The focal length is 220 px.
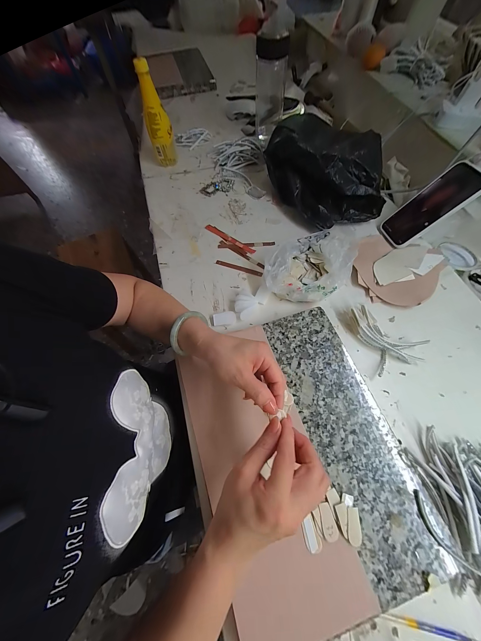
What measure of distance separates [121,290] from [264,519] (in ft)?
1.131

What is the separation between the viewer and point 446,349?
0.399 m

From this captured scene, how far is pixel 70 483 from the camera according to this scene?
181 mm

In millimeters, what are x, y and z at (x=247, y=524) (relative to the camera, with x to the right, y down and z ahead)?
(6, 175, 189)

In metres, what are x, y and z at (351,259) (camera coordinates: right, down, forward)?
(0.206, -0.114, 0.410)

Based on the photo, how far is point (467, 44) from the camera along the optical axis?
60.2cm

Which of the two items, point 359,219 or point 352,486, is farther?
point 359,219

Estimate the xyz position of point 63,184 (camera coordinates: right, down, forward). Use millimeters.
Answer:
(-1509, -1159, 1880)

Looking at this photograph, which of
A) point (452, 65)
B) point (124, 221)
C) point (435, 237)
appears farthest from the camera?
point (124, 221)

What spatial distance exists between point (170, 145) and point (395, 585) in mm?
950

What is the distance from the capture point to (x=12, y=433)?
0.527 ft

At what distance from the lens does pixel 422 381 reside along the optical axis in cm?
37.7

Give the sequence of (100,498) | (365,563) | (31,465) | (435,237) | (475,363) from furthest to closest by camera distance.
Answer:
(435,237) > (475,363) > (365,563) > (100,498) > (31,465)

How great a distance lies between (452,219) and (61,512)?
736mm

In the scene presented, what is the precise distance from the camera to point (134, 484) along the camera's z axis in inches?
8.71

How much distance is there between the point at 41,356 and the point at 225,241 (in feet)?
1.361

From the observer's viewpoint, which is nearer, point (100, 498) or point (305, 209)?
point (100, 498)

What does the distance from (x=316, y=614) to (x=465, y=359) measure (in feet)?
1.431

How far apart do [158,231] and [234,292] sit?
0.882ft

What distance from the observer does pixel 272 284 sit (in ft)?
1.403

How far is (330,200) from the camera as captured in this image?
1.676 ft

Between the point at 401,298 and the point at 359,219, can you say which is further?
the point at 359,219

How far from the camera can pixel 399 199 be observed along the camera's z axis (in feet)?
1.928
